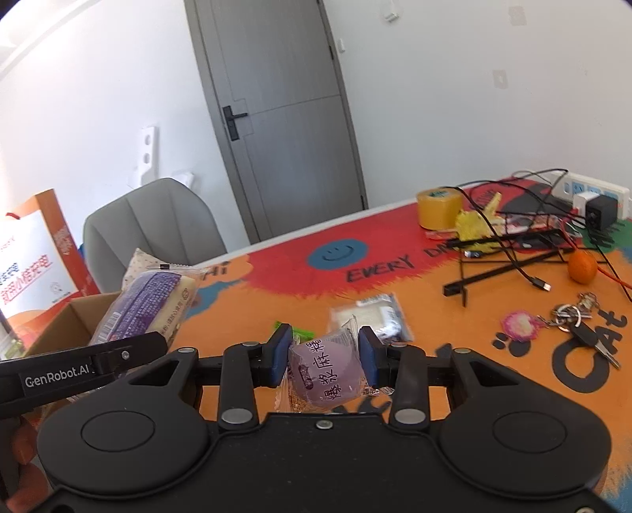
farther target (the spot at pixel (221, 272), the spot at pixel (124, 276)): The spot at pixel (124, 276).
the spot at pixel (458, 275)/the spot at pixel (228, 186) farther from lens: The spot at pixel (228, 186).
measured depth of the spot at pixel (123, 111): 54.4 in.
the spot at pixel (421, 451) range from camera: 1.8 in.
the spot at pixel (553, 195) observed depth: 17.8 in.
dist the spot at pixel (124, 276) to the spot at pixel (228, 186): 45.3 in.
